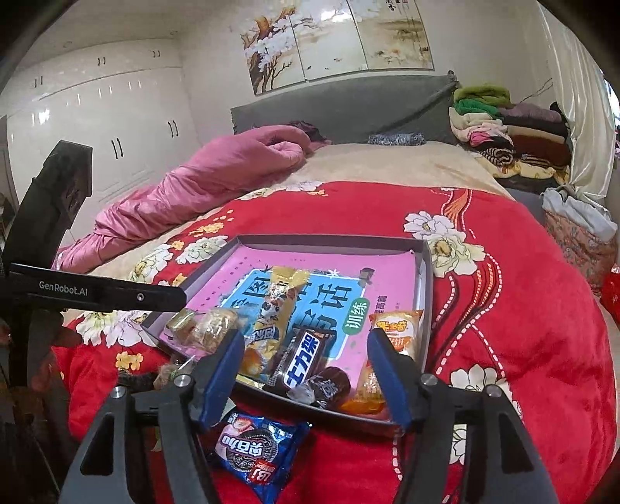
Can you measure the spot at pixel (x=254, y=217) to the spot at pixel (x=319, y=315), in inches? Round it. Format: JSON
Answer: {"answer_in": 14}
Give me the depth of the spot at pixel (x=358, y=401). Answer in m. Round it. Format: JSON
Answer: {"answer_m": 0.14}
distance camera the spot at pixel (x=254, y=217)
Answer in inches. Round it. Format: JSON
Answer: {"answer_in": 20}
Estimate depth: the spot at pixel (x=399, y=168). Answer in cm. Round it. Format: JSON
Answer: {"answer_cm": 76}
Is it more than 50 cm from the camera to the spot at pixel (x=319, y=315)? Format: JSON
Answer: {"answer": false}
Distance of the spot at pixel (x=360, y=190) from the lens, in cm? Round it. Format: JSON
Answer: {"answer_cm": 55}
